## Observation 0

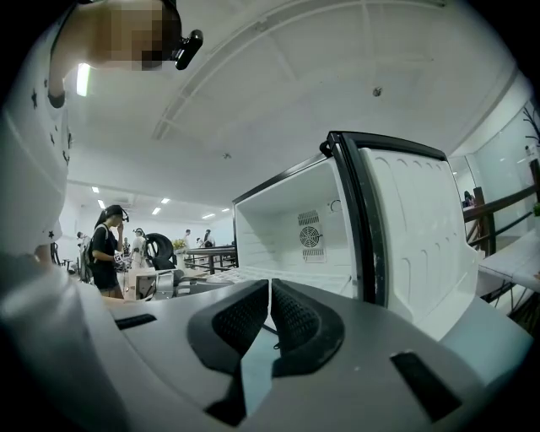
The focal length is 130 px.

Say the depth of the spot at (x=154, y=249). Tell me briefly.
About 24.0 in.
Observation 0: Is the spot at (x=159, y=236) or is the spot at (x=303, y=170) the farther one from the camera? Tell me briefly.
The farther one is the spot at (x=159, y=236).
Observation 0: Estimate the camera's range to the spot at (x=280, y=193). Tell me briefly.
Somewhere near 14.6 in.
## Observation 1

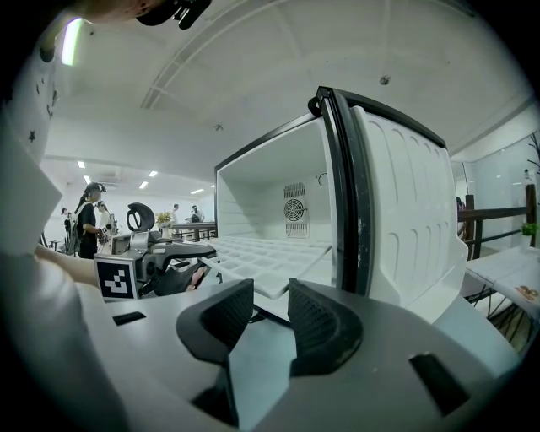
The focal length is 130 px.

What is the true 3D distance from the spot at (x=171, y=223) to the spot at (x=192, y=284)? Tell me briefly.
approx 56.3 in
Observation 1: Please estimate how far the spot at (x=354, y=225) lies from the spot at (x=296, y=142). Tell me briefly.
Best guess: 8.7 in.
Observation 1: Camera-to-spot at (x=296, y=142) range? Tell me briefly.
It's about 10.2 in away.
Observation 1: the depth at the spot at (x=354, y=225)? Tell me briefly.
Approximately 5.3 in.
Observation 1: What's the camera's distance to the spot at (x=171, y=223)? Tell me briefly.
That's 46.8 in.
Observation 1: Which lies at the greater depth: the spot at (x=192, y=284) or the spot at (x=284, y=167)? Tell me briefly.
The spot at (x=284, y=167) is farther.
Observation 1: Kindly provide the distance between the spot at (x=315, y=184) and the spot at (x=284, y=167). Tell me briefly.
4.7 in
